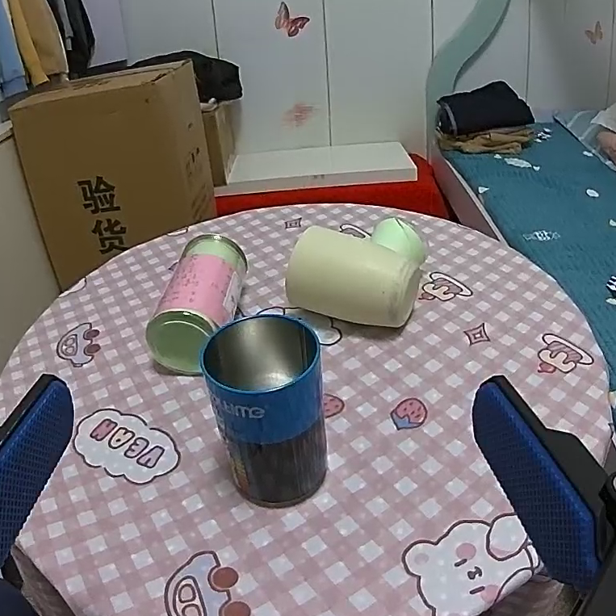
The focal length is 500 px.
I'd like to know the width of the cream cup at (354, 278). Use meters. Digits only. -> 0.073
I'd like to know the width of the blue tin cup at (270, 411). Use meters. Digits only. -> 0.060
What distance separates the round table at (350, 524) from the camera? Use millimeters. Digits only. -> 269
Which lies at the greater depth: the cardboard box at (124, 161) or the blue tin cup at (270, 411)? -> cardboard box
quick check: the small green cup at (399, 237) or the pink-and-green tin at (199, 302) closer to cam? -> pink-and-green tin
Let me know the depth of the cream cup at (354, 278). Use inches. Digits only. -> 16.2
